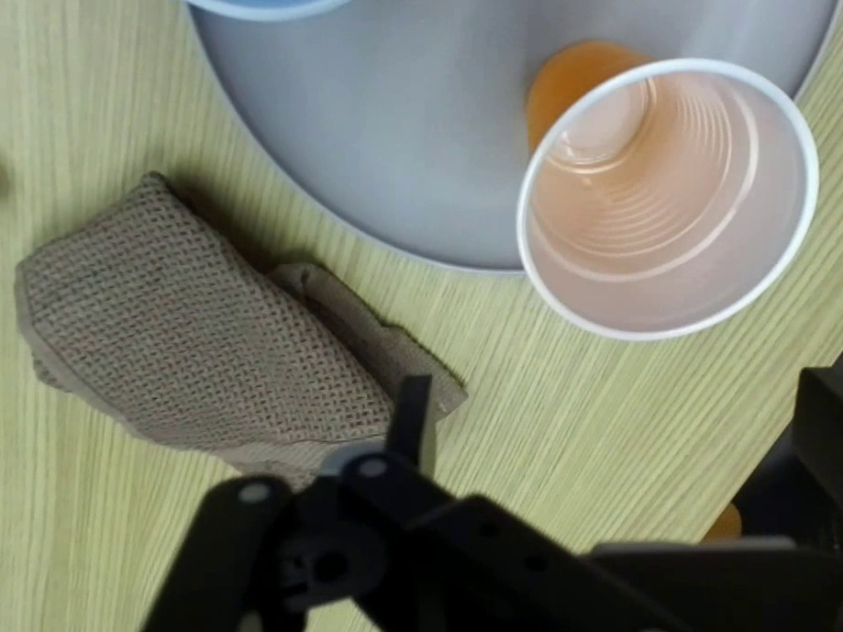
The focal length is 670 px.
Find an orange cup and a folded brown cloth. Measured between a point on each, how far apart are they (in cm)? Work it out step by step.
Orange cup: pixel (667, 201), depth ~ 27.2 cm
Folded brown cloth: pixel (198, 339), depth ~ 32.0 cm
Offset in the image plane ~ 21.9 cm
Depth offset = 32.0 - 27.2 = 4.8 cm
Distance = sqrt(offset in the image plane**2 + depth offset**2) = sqrt(21.9**2 + 4.8**2) = 22.4 cm
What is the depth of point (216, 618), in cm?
8.0
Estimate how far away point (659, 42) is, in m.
0.290
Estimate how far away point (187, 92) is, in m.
0.296
